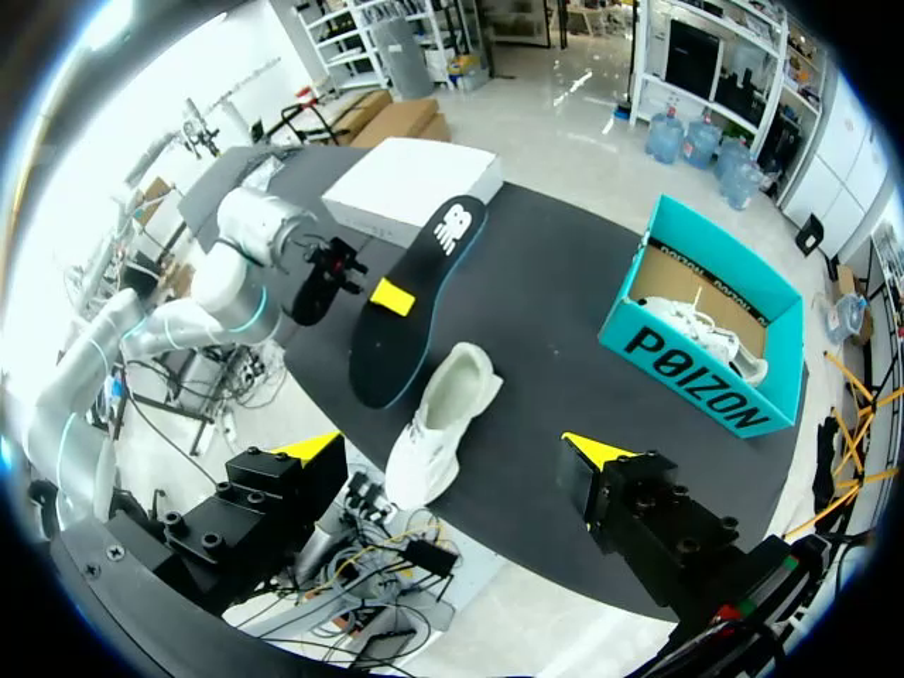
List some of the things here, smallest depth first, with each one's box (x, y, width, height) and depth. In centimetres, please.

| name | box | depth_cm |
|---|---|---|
| black insole | [349, 196, 138, 212] | 31.3 |
| white shoe | [384, 343, 119, 167] | 39.0 |
| white box | [322, 137, 181, 110] | 62.8 |
| blue water jug | [646, 106, 38, 58] | 136.2 |
| cardboard box | [350, 99, 88, 49] | 173.8 |
| cardboard box | [332, 90, 61, 55] | 189.9 |
| cardboard box | [418, 113, 33, 28] | 191.2 |

